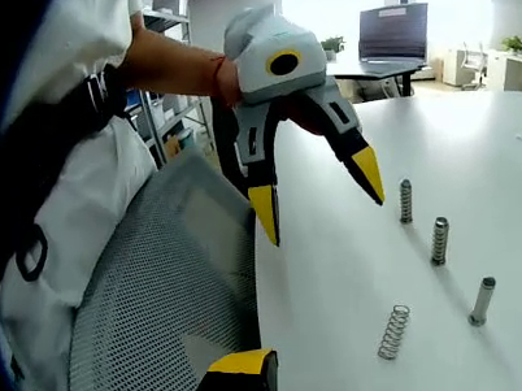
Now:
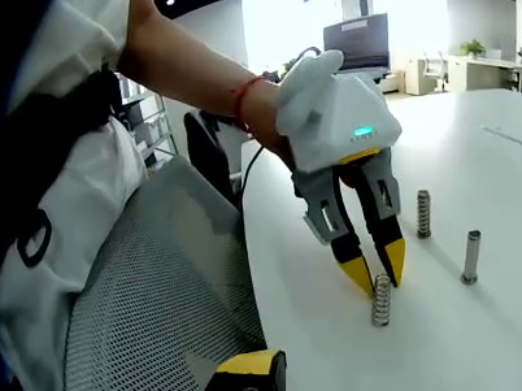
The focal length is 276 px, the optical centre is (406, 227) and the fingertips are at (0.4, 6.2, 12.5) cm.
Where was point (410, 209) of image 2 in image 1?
[426, 230]
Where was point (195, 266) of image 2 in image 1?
[204, 259]
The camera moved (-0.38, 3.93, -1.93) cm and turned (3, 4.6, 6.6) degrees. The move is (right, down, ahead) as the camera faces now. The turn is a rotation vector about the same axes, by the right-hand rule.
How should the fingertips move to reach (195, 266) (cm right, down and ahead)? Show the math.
In image 1: (204, 259)
Lens distortion: too large to triangulate
Depth ≈ 24.0 cm
Right of the camera ≈ -23.6 cm
Down from the camera ≈ 4.4 cm
From the fingertips = (right, down, depth) - fingertips = (-23.6, 4.4, 24.0) - (0.4, 6.2, 12.5) = (-24.0, -1.8, 11.5) cm
Between the fingers? no
